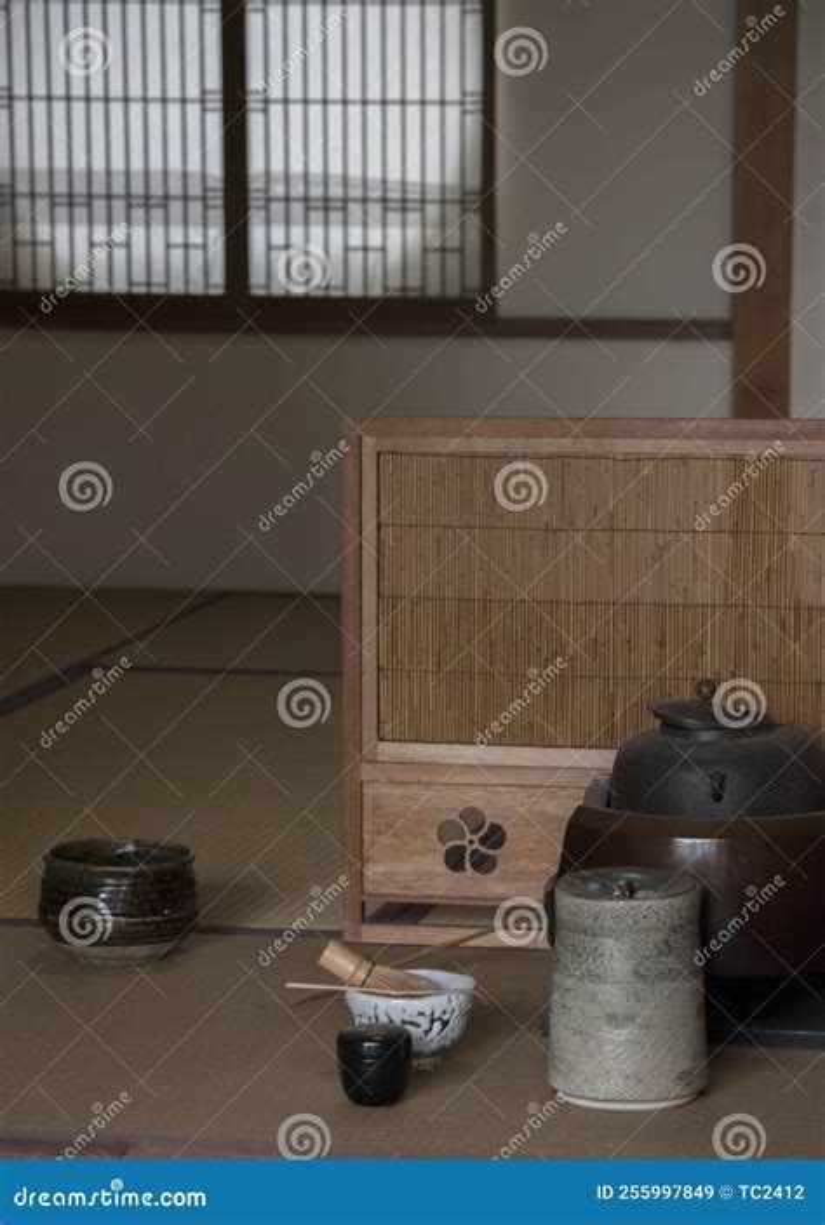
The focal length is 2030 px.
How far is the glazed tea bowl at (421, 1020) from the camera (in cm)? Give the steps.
Edges: (344, 999), (474, 999)
Actual size ≈ 17.0 cm
Apparent size = 474 - 344 = 130 px
Distance = focal length · actual size / apparent size = 2030 · 17.0 / 130 = 265.5 cm
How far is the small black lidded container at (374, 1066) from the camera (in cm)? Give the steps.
Edges: (374, 1025), (374, 1108)
Actual size ≈ 10.4 cm
Apparent size = 1108 - 1025 = 83 px
Distance = focal length · actual size / apparent size = 2030 · 10.4 / 83 = 254.4 cm
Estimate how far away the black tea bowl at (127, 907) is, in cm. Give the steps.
Edges: (37, 906), (199, 906)
Actual size ≈ 25.0 cm
Apparent size = 199 - 37 = 162 px
Distance = focal length · actual size / apparent size = 2030 · 25.0 / 162 = 313.3 cm
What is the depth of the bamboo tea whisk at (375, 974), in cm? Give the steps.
Edges: (325, 946), (436, 992)
Actual size ≈ 16.5 cm
Apparent size = √((436 - 325)² + (992 - 946)²) = 120 px
Distance = focal length · actual size / apparent size = 2030 · 16.5 / 120 = 279.1 cm
